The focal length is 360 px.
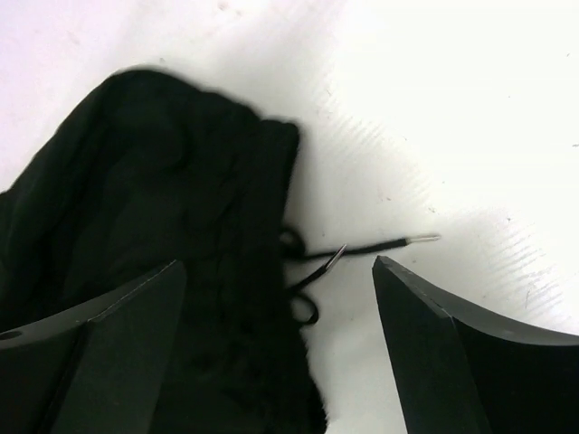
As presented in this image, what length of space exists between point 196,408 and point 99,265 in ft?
0.40

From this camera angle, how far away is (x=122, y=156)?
24.6cm

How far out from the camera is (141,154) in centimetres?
24.0

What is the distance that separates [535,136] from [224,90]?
18.4 centimetres

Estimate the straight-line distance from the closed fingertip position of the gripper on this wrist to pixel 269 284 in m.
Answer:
0.09

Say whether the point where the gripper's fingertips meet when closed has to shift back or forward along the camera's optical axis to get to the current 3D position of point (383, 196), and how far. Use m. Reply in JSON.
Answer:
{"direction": "forward", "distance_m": 0.063}

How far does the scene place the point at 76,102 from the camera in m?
0.30

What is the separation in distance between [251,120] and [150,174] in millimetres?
77

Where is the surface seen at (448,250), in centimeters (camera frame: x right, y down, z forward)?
(9.0, 1.7, 20.3)

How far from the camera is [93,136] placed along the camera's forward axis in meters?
0.24

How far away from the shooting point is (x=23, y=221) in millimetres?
247

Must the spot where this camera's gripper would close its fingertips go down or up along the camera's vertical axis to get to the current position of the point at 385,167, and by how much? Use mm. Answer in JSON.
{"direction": "up", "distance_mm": 49}

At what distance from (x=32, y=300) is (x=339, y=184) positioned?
0.818 ft

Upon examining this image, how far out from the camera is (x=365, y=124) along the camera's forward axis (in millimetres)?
207

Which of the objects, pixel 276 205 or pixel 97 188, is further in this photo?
pixel 97 188

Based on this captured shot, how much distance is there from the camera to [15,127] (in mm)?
338

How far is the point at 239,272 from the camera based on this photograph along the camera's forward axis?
23.4cm

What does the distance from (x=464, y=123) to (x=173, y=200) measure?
18.0 centimetres

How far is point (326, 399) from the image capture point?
26.0 centimetres

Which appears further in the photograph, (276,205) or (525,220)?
(276,205)

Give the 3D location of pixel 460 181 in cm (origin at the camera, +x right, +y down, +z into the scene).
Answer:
(9.2, -2.1, 19.3)

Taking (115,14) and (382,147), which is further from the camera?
(115,14)

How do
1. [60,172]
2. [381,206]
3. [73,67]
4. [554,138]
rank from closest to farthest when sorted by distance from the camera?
[554,138], [381,206], [60,172], [73,67]

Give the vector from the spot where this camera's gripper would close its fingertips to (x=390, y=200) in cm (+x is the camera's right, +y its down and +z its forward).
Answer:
(6.4, -3.1, 6.1)

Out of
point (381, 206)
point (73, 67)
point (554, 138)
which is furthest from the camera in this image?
point (73, 67)

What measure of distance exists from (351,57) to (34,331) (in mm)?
194

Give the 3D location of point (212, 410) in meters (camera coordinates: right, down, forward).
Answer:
(-0.054, 0.129, 0.240)
